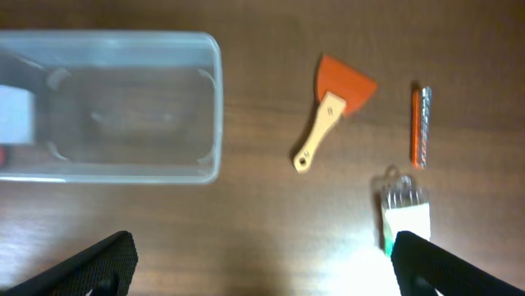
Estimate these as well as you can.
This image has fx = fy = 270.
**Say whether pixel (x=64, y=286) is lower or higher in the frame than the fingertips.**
Pixel (x=64, y=286) is lower in the frame.

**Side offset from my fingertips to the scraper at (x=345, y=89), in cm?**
13.3 centimetres right, roughly.

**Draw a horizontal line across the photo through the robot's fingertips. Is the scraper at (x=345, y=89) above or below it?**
The scraper at (x=345, y=89) appears above the robot's fingertips in the photo.

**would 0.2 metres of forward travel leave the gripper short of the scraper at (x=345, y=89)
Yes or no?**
yes

